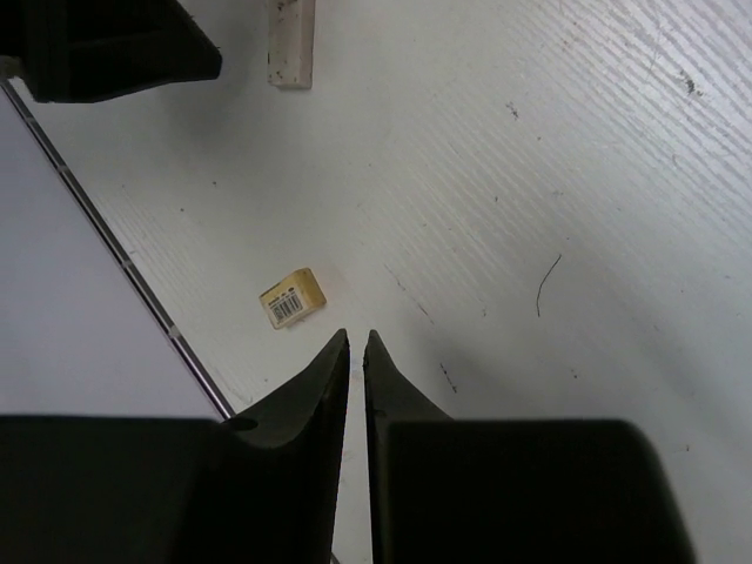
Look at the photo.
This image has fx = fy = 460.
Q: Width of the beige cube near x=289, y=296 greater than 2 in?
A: no
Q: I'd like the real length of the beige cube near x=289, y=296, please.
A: about 1.4 in
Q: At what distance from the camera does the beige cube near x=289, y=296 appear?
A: about 9.8 in
